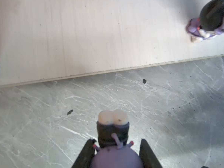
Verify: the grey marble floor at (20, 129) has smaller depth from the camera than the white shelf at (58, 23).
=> no
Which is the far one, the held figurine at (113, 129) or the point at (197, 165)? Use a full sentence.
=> Of the held figurine at (113, 129) and the point at (197, 165), the one sitting further away is the point at (197, 165).
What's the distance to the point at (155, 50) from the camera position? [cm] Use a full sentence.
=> Measured from the camera, the point at (155, 50) is 14.9 centimeters away.
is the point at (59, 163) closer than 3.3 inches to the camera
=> no
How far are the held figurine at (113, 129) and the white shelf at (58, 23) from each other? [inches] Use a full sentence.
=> The estimated distance from the white shelf at (58, 23) to the held figurine at (113, 129) is 5.0 inches.
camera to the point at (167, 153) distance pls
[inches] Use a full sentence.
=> The range from the camera to the point at (167, 153) is 8.5 inches.
